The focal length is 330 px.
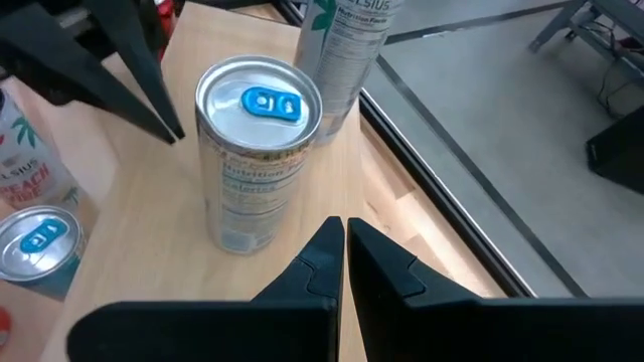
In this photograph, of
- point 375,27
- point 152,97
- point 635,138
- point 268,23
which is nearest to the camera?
point 152,97

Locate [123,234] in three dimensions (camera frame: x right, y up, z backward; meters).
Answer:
(-0.133, -0.039, -0.220)

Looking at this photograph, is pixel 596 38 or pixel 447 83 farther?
pixel 596 38

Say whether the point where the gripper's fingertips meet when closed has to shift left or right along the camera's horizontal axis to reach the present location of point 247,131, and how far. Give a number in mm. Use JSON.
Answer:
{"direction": "left", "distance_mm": 39}

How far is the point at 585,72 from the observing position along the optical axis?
8.100 ft

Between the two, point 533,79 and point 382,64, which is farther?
point 533,79

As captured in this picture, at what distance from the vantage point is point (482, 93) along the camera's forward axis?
6.757 feet

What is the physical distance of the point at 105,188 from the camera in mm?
377

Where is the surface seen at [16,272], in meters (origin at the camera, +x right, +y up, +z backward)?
(-0.194, -0.061, -0.208)

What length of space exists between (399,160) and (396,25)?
6.656 ft

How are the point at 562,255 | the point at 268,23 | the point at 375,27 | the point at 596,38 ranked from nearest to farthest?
the point at 375,27, the point at 268,23, the point at 562,255, the point at 596,38

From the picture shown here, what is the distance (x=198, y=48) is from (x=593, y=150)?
7.894 ft

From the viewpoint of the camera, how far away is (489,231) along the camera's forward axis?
153.8cm

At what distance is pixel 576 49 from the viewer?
2618 millimetres

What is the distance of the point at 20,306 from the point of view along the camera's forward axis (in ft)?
0.995

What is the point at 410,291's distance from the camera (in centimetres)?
6.1

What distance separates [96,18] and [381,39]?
0.154 meters

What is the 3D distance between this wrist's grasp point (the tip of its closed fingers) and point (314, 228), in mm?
155

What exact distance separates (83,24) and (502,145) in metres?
2.061

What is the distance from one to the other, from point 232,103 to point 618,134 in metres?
2.422

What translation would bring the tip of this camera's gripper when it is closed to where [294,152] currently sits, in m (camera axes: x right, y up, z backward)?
(-0.021, 0.029, -0.028)

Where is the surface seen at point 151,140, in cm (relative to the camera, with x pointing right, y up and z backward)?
(-13.4, 2.9, -25.9)

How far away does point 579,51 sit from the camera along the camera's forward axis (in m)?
2.620

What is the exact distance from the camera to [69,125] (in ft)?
1.322

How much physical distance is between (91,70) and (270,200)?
4.00 inches

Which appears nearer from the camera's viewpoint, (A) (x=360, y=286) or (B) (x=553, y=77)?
(A) (x=360, y=286)

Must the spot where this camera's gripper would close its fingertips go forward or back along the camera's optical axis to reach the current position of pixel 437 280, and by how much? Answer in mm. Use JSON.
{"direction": "back", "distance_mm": 44}
